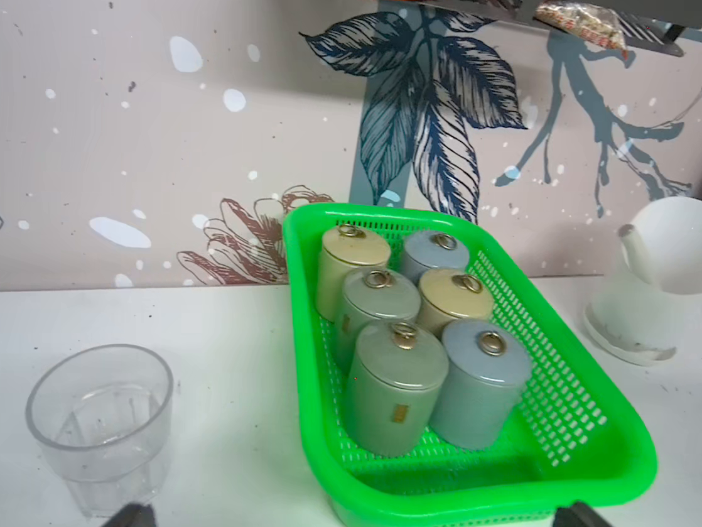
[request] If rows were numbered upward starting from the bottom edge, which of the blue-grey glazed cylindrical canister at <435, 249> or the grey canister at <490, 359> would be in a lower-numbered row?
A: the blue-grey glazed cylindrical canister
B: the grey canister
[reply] B
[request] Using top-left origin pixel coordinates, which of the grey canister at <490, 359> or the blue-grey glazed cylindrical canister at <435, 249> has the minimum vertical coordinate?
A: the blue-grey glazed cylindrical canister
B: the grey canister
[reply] A
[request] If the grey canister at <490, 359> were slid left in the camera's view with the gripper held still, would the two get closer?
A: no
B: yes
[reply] B
